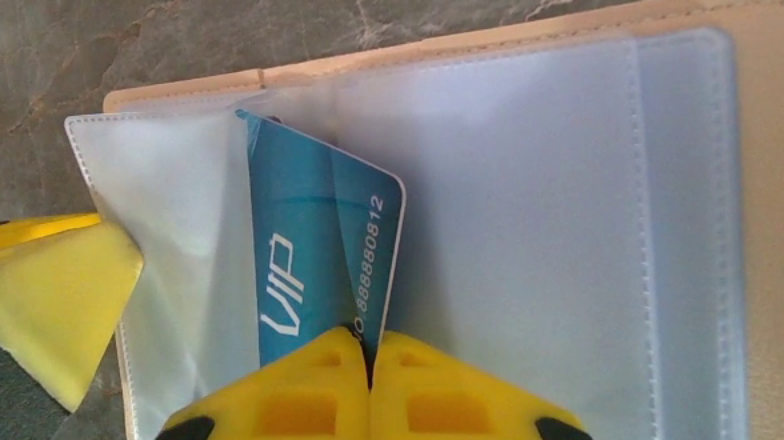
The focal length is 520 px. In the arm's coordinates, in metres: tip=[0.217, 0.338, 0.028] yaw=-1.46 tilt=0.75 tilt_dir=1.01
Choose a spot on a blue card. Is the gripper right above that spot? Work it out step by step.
Blue card: at (322, 250)
Going straight down, the gripper lands at: (413, 340)
Gap right in the image ≈ -0.012 m
Gap up in the image ≈ 0.018 m
Image right, in the arm's axes = (cos(yaw), sin(yaw)) = (cos(-1.46), sin(-1.46)) = (0.111, -0.994)
Image up, in the arm's axes = (-sin(yaw), cos(yaw)) = (0.994, 0.111)
Move = gap right · image right + gap up · image up = -0.012 · (0.111, -0.994) + 0.018 · (0.994, 0.111) = (0.017, 0.014) m
Goal = tip + move = (0.217, 0.338) + (0.017, 0.014) = (0.234, 0.352) m
Length of the move = √(0.017² + 0.014²) = 0.022 m
Lined up (within 0.02 m)? 0.022 ≥ 0.02, so no
